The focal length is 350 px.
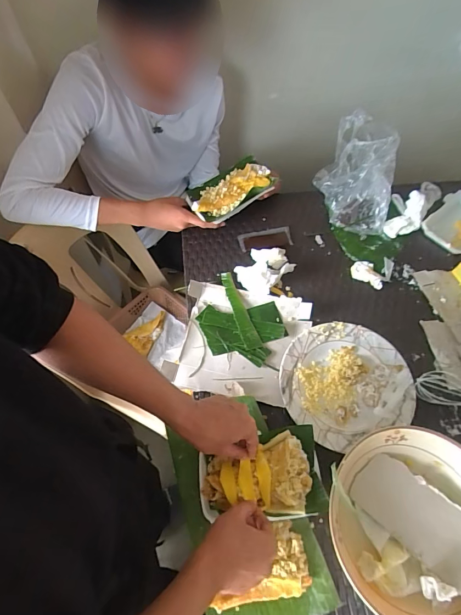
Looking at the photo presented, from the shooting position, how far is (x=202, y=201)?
737mm

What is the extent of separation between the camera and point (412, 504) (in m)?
0.510

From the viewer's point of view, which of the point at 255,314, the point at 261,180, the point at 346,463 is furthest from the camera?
the point at 261,180

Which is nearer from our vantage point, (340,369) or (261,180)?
(340,369)

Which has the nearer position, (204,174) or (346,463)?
(346,463)

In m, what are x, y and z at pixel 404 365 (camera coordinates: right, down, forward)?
(0.296, 0.100, 0.602)

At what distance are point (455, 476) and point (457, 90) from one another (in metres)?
0.971

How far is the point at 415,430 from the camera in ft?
1.697

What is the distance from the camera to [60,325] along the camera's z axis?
36.2 cm

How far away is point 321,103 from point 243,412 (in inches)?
37.64

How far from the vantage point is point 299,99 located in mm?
990

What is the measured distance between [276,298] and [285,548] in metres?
0.401

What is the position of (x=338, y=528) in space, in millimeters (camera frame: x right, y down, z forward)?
(146, 300, 478)

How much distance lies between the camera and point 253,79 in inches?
34.20

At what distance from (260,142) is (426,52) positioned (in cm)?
47.5

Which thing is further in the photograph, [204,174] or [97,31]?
[204,174]

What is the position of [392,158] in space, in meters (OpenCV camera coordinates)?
(0.329, -0.302, 0.718)

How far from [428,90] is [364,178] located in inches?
19.05

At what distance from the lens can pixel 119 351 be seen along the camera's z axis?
401 millimetres

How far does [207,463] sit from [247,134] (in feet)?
3.121

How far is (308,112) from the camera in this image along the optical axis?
1.033 m

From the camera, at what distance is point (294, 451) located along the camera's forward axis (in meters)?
0.534

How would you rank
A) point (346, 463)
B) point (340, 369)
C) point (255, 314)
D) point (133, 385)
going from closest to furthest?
point (133, 385) → point (346, 463) → point (340, 369) → point (255, 314)
